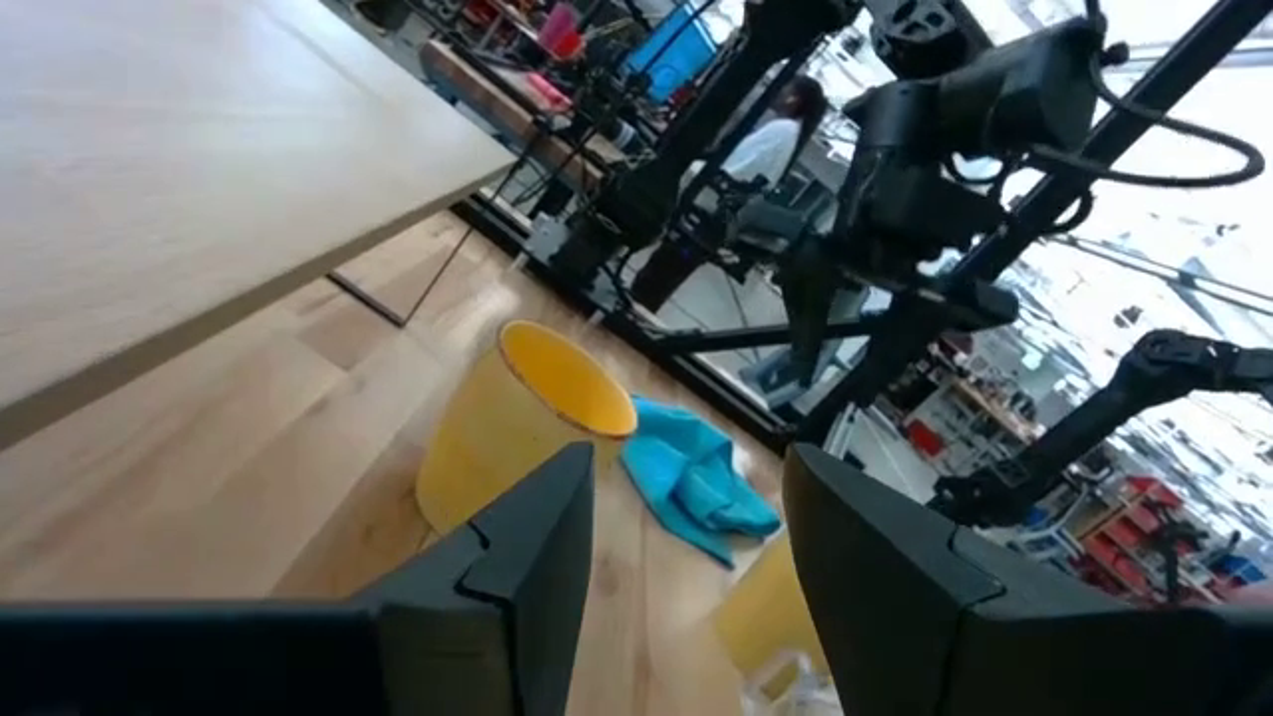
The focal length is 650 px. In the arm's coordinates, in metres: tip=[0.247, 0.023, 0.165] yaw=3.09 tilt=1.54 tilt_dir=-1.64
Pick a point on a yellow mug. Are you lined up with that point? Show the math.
Yellow mug: at (538, 400)
Spot straight below the gripper: below the picture
Gap right in the picture ≈ -0.004 m
Gap up in the picture ≈ 0.174 m
Picture right, in the arm's axes = (cos(yaw), sin(yaw)) = (cos(3.09), sin(3.09)) = (-0.999, 0.052)
Picture up, in the arm's axes = (-sin(yaw), cos(yaw)) = (-0.052, -0.999)
Move = gap right · picture right + gap up · picture up = -0.004 · (-0.999, 0.052) + 0.174 · (-0.052, -0.999) = (-0.005, -0.174) m
Target = tip + move = (0.247, 0.023) + (-0.005, -0.174) = (0.242, -0.151) m
Distance to move = √((-0.005)² + (-0.174)²) = 0.174 m
Lined up (within 0.02 m)? 0.174 ≥ 0.02, so no
